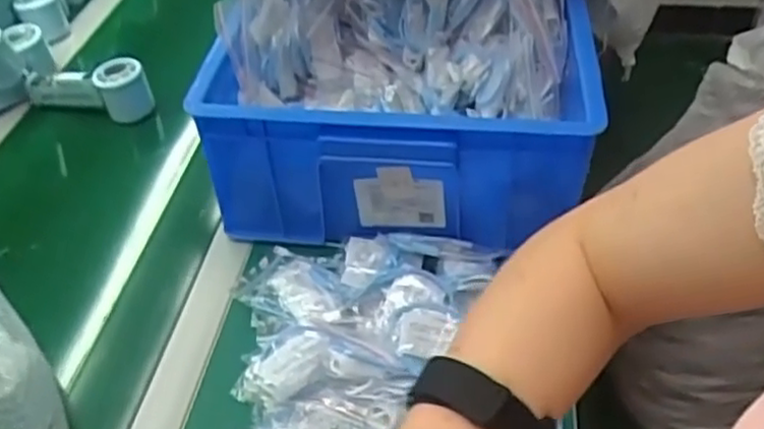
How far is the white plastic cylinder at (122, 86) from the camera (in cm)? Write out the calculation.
Edge pixels: (110, 59), (140, 120)
Physical size ≈ 7.8 cm
Apparent size = √((140 − 110)² + (120 − 59)²) = 68 px
Focal length ≈ 720 px
Depth = focal length × physical size / apparent size = 720 × 7.8 / 68 = 82.6 cm
